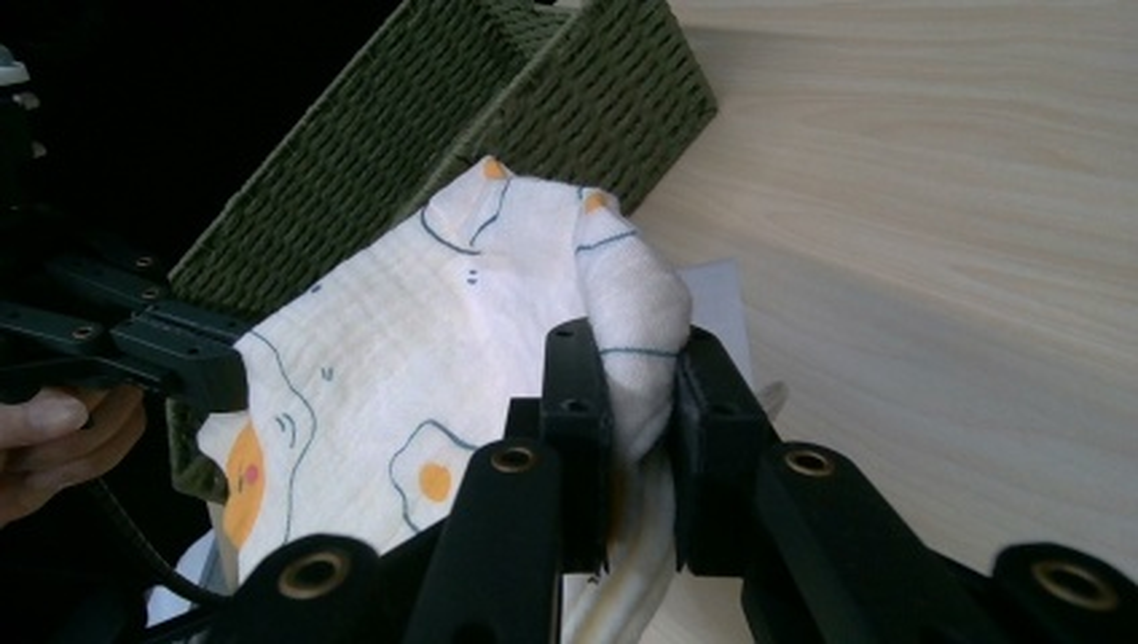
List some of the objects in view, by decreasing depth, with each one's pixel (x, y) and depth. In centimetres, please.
1. green woven basket: [607, 95]; 34.4 cm
2. white paper sheet: [715, 285]; 32.4 cm

